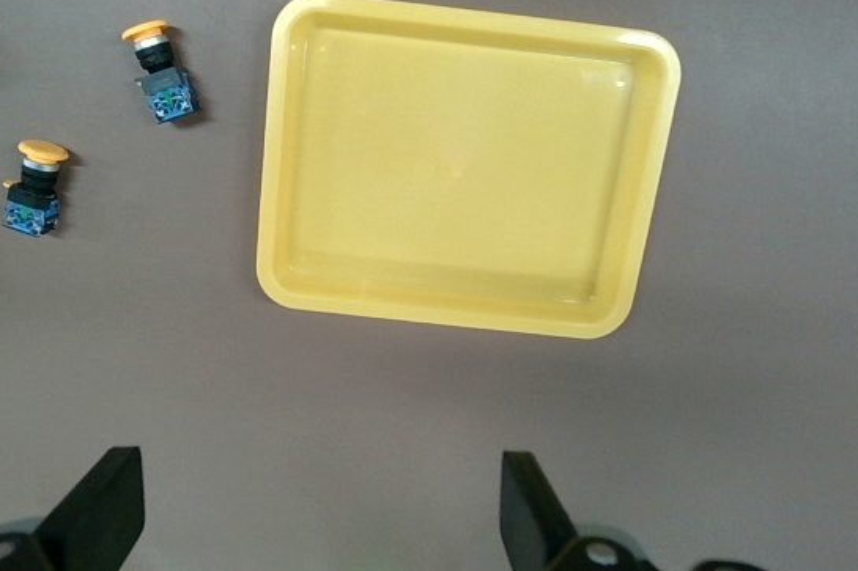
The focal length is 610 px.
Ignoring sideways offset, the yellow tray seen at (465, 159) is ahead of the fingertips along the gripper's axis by 38.4 cm.
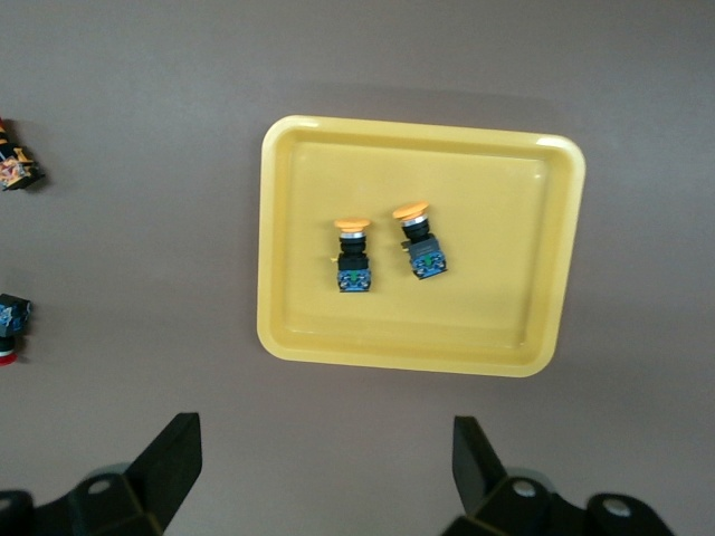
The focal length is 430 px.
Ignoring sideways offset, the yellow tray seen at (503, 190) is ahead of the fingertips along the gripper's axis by 32.2 cm.
